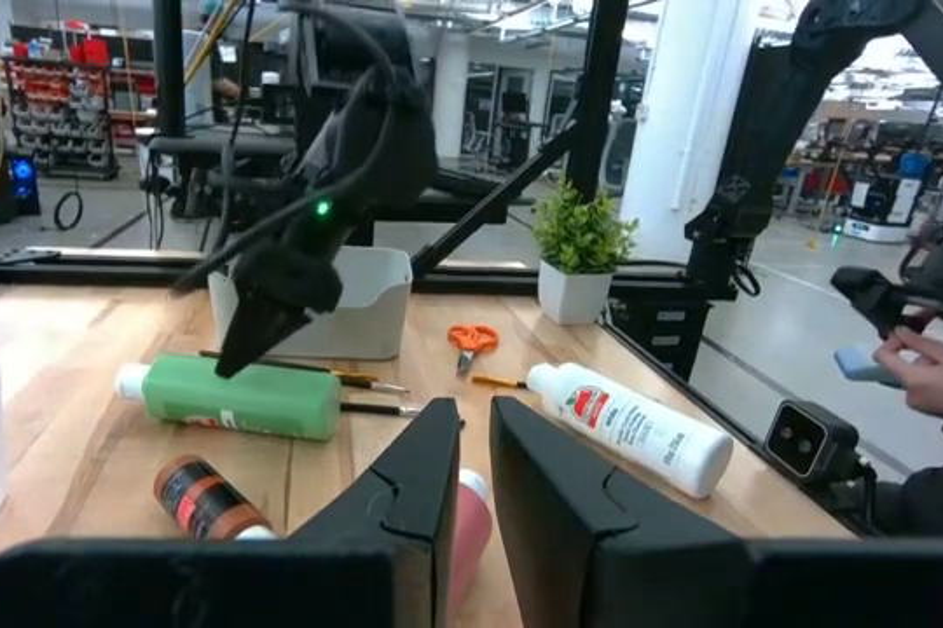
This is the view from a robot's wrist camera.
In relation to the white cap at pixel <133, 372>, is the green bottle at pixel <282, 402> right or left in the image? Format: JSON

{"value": "right"}

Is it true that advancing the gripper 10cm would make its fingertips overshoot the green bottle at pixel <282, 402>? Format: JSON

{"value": false}

